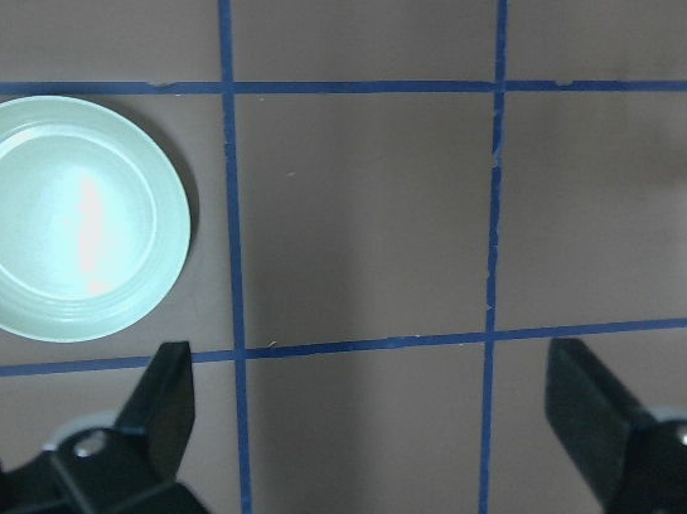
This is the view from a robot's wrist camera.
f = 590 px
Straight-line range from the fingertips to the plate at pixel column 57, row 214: 0.39 m.
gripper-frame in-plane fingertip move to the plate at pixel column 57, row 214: 0.24 m left / 0.03 m down.
